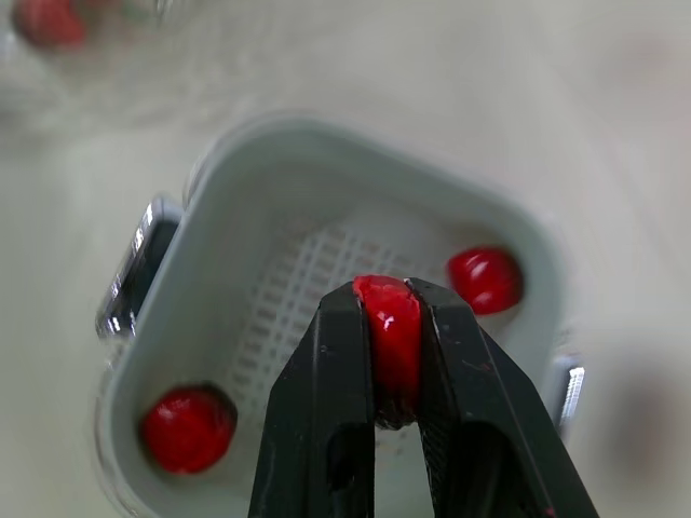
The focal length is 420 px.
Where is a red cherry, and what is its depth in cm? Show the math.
Location: (486, 275)
Edge pixels: (476, 247), (497, 310)
Apparent size = √((497 - 476)² + (310 - 247)²) = 66 px
Actual size ≈ 2.6 cm
Distance from the camera = focal length × actual size / apparent size = 420 × 2.6 / 66 = 16.5 cm
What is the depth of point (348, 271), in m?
0.200
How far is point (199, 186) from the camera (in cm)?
13.4
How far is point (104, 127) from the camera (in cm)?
20.6
